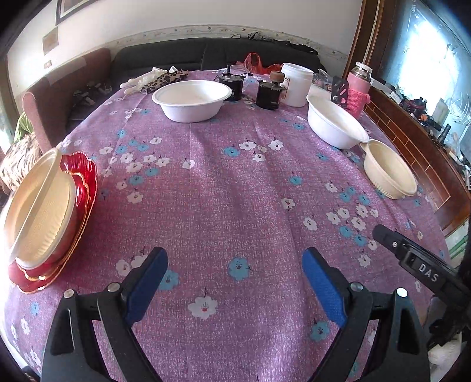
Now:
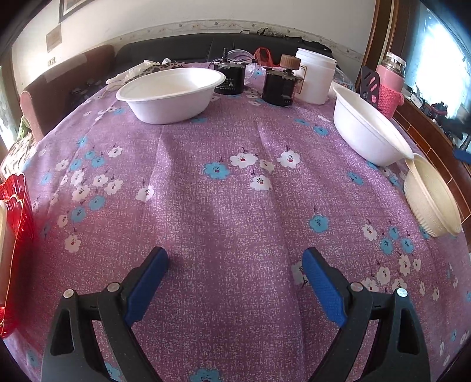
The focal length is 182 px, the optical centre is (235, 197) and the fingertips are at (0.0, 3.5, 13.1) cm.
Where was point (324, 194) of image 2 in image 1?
[298, 165]
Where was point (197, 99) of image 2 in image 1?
[214, 107]
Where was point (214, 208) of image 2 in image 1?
[233, 171]
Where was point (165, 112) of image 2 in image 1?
[192, 115]
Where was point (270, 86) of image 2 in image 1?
[262, 95]
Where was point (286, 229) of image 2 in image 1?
[276, 181]
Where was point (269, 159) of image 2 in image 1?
[263, 145]
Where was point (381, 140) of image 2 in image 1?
[339, 131]
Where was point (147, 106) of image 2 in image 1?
[181, 110]
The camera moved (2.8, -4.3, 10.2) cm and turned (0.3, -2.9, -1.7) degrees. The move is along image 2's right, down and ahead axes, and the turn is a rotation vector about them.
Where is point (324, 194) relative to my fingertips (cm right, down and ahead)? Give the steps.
In image 1: (298, 165)
Lens distortion: too large to triangulate
Depth by eye ≈ 15.9 cm
Right of the camera ≈ 8.6 cm
Down from the camera ≈ -0.3 cm
From the fingertips = (right, down, depth) − fingertips = (8.6, -0.3, 15.9) − (0.0, 3.5, 13.1) = (8.6, -3.8, 2.8) cm
If I closed now, would that point be between the fingertips? no
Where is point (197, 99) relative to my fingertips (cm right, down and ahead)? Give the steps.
In image 1: (214, 107)
Lens distortion: too large to triangulate
Depth by eye ≈ 18.5 cm
Right of the camera ≈ -4.4 cm
Down from the camera ≈ -11.4 cm
From the fingertips = (right, down, depth) − fingertips = (-4.4, -11.4, 18.5) − (0.0, 3.5, 13.1) = (-4.4, -14.9, 5.4) cm
If I closed now, would that point be between the fingertips? no
